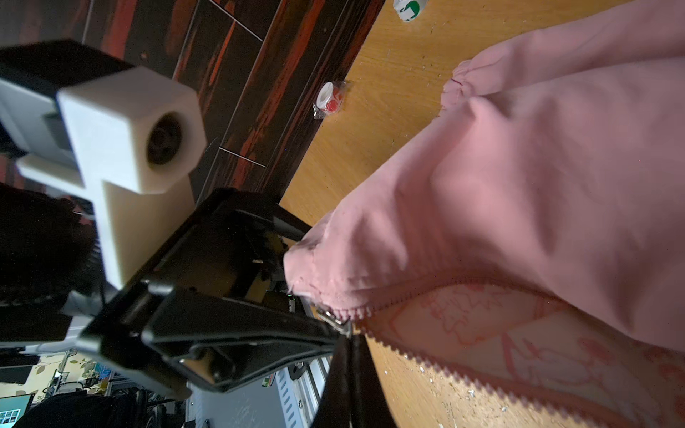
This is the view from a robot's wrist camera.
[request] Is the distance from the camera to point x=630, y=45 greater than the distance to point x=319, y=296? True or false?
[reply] true
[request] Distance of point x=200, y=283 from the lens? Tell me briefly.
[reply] 12.4 cm or so.
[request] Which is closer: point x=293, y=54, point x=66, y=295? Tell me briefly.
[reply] point x=66, y=295
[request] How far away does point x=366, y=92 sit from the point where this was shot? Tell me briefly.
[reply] About 44.5 cm.
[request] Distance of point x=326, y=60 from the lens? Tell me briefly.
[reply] Maybe 55.2 cm.
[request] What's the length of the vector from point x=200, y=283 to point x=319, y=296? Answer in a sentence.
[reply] It's about 6.6 cm.
